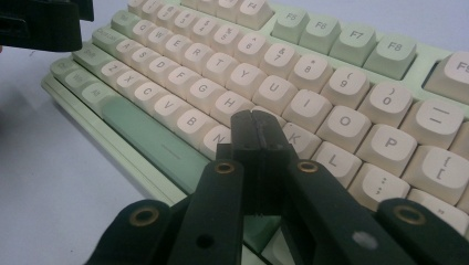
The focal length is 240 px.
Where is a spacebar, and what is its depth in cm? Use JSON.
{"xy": [179, 162], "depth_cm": 11.1}
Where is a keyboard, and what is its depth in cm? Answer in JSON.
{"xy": [188, 62], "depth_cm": 14.5}
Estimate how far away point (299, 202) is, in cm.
6.5
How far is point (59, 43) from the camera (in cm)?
12.1
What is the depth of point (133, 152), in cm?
12.5
